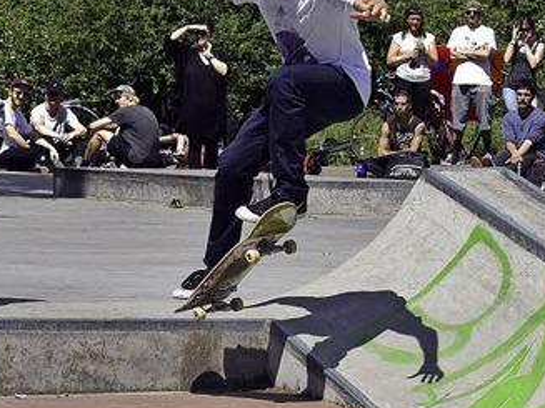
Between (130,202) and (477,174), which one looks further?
(130,202)

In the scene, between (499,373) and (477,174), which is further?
(477,174)

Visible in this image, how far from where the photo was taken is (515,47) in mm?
15679

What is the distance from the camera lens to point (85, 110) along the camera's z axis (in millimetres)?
22987

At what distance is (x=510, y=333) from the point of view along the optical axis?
6045mm

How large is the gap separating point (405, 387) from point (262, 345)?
89 centimetres

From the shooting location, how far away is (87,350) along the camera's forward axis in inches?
252

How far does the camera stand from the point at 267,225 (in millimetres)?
6369

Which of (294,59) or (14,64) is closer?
(294,59)

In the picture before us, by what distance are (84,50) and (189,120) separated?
13.2m

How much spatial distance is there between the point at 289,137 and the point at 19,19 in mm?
31947

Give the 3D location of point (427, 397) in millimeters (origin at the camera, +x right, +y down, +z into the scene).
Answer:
(570, 712, 5867)

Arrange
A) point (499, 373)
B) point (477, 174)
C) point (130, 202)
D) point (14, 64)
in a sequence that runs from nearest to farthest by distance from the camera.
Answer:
point (499, 373) < point (477, 174) < point (130, 202) < point (14, 64)

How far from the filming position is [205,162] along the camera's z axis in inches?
630

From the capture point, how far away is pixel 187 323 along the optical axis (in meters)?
6.50

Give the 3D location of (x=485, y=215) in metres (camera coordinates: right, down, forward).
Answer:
(0.89, 0.05, 6.64)

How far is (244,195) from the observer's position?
6948mm

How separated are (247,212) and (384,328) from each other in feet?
2.44

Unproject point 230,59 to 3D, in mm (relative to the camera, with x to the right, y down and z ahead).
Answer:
(-764, -2659, 29250)

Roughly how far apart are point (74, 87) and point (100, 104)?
2.06 meters

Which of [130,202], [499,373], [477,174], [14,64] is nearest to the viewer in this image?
[499,373]

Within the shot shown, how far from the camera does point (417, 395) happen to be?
232 inches

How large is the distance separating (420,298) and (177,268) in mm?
2402
